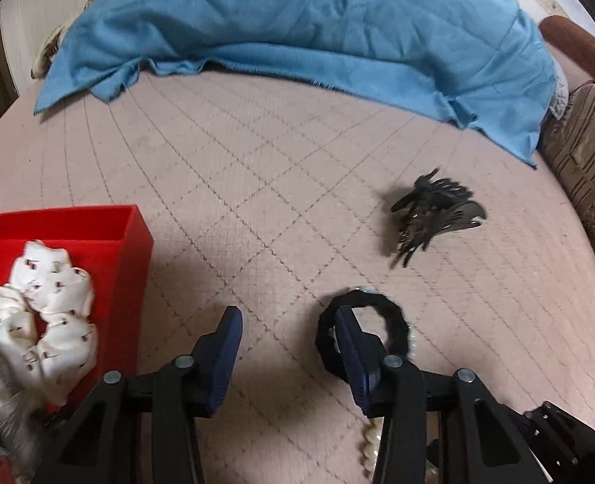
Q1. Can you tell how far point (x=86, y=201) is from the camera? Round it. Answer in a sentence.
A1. Its depth is about 0.15 metres.

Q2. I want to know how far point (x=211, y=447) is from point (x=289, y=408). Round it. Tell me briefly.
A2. Straight line: 0.05 metres.

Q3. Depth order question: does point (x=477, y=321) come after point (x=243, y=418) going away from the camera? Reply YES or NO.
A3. YES

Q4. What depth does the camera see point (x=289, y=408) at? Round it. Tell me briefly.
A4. Looks like 0.11 metres.

